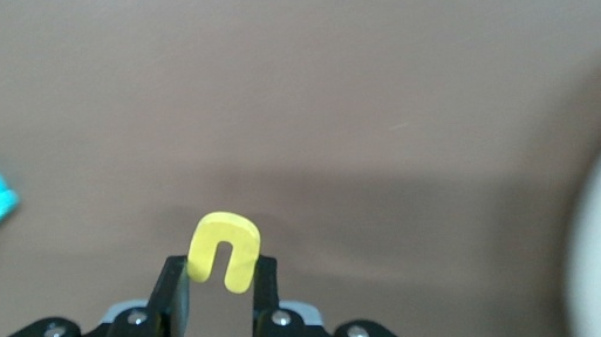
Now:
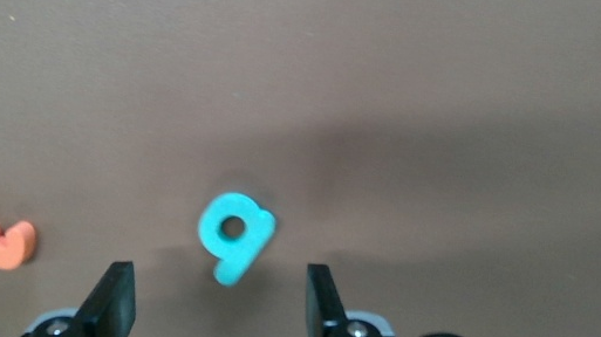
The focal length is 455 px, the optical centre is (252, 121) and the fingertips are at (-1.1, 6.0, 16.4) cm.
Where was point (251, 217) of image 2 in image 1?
out of view
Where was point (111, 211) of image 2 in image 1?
out of view
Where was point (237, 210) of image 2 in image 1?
out of view
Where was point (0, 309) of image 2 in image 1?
out of view
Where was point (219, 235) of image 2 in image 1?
out of view
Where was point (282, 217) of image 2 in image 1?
[26, 198]
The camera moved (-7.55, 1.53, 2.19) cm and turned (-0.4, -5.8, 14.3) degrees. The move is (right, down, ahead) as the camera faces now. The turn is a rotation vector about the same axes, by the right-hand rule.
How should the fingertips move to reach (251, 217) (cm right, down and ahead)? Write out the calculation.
In image 1: out of view, so can't triangulate
Depth by eye: about 16.7 cm
Right of the camera = (x - centre x) * depth / focal length = (251 - 252) * 16.7 / 455 = 0.0 cm
Down from the camera = (y - centre y) * depth / focal length = (217 - 121) * 16.7 / 455 = 3.5 cm
Offset = (right, down, depth) - fingertips = (0.0, 3.5, 16.7) - (-1.1, 6.0, 16.4) = (1.1, -2.5, 0.3) cm
Is that point where the fingertips would close? no
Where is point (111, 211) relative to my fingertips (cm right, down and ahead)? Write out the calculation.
In image 1: out of view, so can't triangulate
Depth by eye: about 18.0 cm
Right of the camera = (x - centre x) * depth / focal length = (111 - 252) * 18.0 / 455 = -5.6 cm
Down from the camera = (y - centre y) * depth / focal length = (211 - 121) * 18.0 / 455 = 3.6 cm
Offset = (right, down, depth) - fingertips = (-5.6, 3.6, 18.0) - (-1.1, 6.0, 16.4) = (-4.5, -2.4, 1.6) cm
Is that point where the fingertips would close? no
